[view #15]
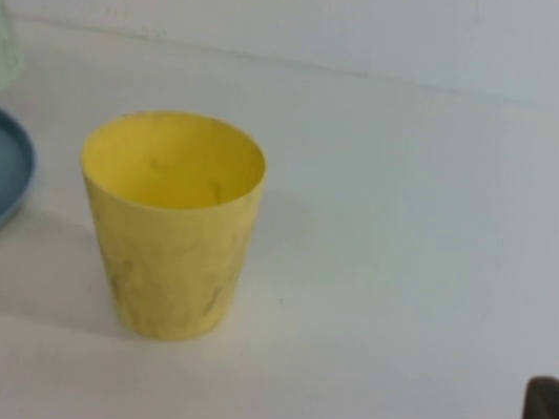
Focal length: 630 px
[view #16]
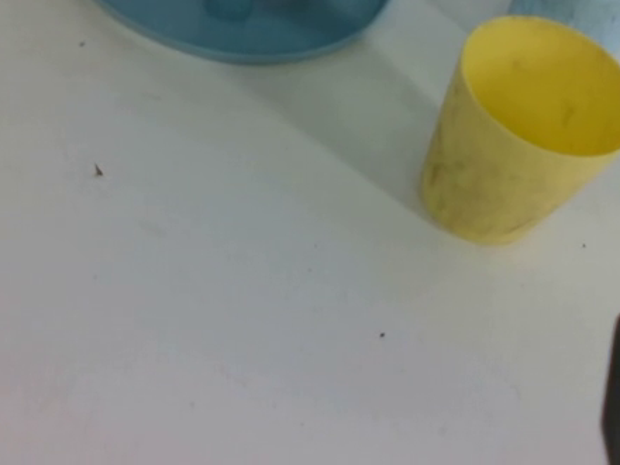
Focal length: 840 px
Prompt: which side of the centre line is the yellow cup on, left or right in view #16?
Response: right

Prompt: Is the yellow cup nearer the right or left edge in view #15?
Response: left

